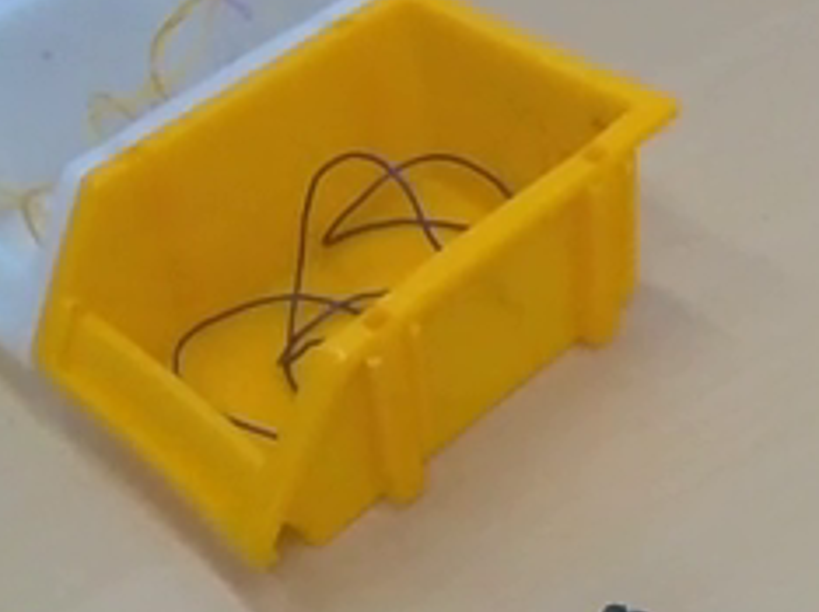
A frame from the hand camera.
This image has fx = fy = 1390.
Query: In the picture, does the path from the yellow plastic bin at (316, 271) to the white plastic bin at (5, 103) go down or up?
Result: Up
Query: The white plastic bin at (5, 103) stays where it is. Does the yellow plastic bin at (316, 271) need to be moved left or right to reach it?
Result: Left
Query: Quick check: is the yellow plastic bin at (316, 271) too wide for fingers that open to 10 cm? Write 1 for yes and 0 for no.
Result: 1
